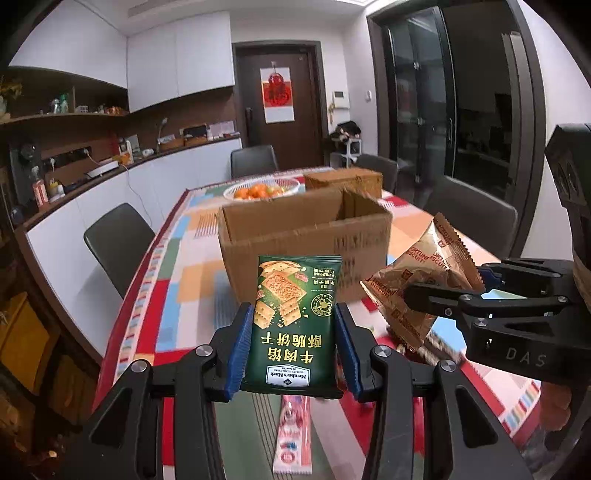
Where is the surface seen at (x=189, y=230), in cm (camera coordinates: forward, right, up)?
(67.2, -33.0, 6.5)

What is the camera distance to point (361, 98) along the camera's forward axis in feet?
6.221

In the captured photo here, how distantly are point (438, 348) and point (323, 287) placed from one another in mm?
239

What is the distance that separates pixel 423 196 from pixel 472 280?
1916 millimetres

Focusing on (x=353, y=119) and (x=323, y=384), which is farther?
(x=353, y=119)

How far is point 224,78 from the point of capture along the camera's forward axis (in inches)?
59.20

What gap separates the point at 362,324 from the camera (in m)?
0.323

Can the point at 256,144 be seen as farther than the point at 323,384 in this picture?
Yes

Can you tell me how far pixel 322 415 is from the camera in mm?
210

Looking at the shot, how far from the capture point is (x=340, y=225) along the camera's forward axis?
274 mm

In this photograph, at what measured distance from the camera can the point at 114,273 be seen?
0.640 meters

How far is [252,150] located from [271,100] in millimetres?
931

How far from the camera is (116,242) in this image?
698mm

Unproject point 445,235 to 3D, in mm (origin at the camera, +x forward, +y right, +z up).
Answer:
(138, 111, 11)

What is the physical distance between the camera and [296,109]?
2.253m

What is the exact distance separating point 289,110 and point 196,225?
217.3 cm

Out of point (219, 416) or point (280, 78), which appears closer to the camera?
point (219, 416)

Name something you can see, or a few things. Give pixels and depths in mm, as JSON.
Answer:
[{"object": "green cracker packet", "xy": [296, 325], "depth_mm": 116}, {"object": "table", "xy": [177, 295], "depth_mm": 410}]
